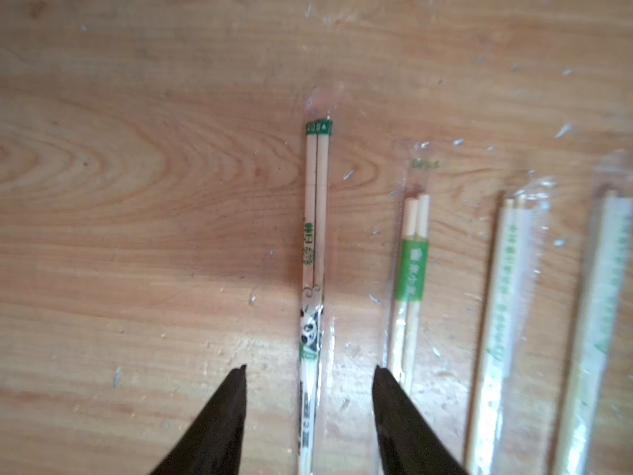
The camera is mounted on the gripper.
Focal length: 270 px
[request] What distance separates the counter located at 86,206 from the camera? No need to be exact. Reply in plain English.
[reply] The range from the camera to the counter located at 86,206 is 13 cm.
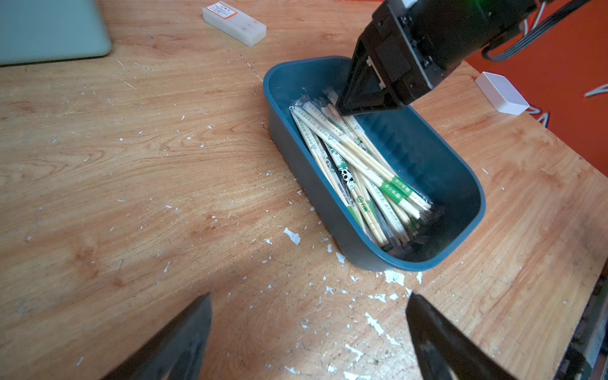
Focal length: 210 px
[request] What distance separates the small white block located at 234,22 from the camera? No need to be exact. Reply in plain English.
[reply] The range from the camera to the small white block located at 234,22 is 35 cm.
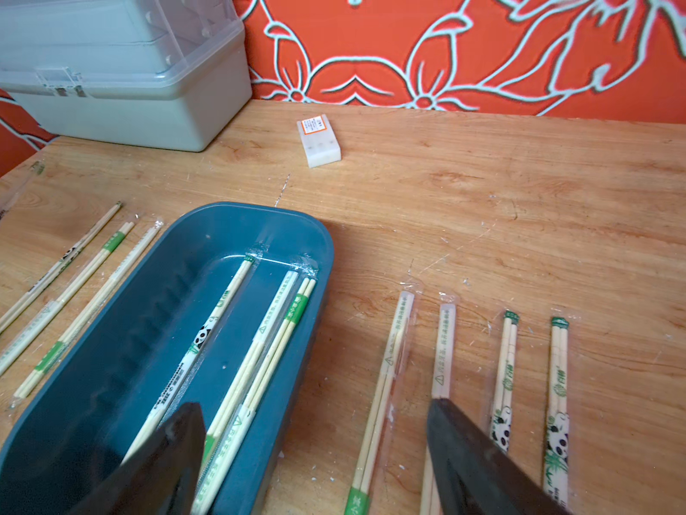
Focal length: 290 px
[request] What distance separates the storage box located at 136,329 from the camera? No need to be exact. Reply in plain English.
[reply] The range from the camera to the storage box located at 136,329 is 23 cm.
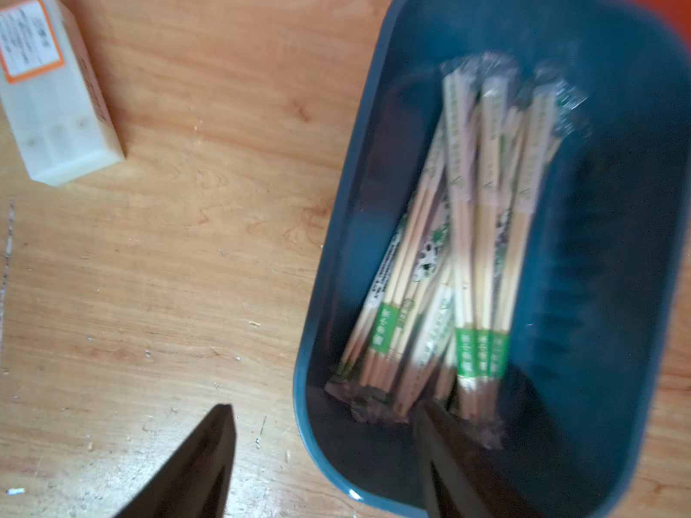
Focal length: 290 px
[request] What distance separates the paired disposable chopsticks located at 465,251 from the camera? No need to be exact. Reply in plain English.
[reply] The range from the camera to the paired disposable chopsticks located at 465,251 is 20 cm.
